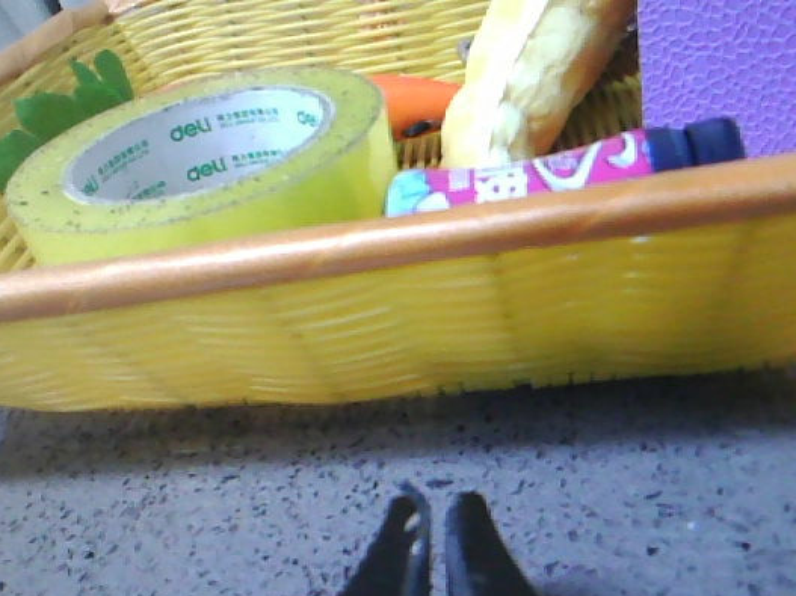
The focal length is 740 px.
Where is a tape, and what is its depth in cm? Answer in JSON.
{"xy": [203, 160], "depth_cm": 26.3}
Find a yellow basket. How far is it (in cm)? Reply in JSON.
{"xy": [393, 240], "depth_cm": 12.4}
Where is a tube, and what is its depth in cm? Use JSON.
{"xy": [564, 166], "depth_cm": 16.7}
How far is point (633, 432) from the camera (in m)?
0.175
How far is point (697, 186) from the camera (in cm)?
11.2
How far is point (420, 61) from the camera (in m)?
0.357
